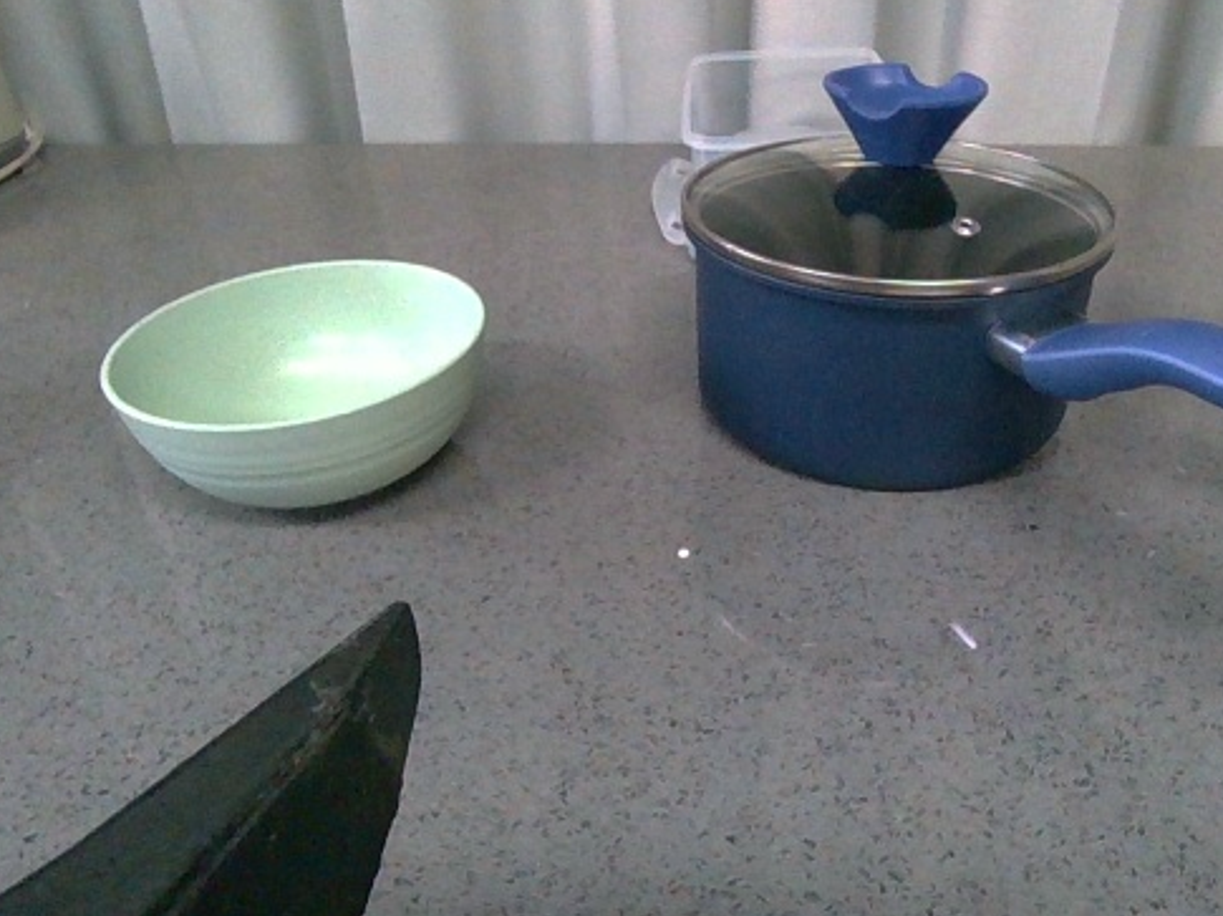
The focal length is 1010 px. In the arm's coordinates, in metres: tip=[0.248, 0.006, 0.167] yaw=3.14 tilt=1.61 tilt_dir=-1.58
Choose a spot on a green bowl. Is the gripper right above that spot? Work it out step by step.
Green bowl: pixel (286, 387)
Going straight down, the gripper lands: below the picture
Error right in the picture ~ -0.203 m
Error up in the picture ~ 0.305 m
Picture right, in the arm's axes = (cos(yaw), sin(yaw)) = (cos(3.14), sin(3.14)) = (-1.000, 0.002)
Picture up, in the arm's axes = (-sin(yaw), cos(yaw)) = (-0.002, -1.000)
Move = error right * picture right + error up * picture up = -0.203 * (-1.000, 0.002) + 0.305 * (-0.002, -1.000) = (0.202, -0.305) m
New position = tip + move = (0.248, 0.006) + (0.202, -0.305) = (0.450, -0.299) m
Distance to move = sqrt(0.202**2 + (-0.305)**2) = 0.366 m
Lined up (within 0.02 m)? 0.366 >= 0.02, so no
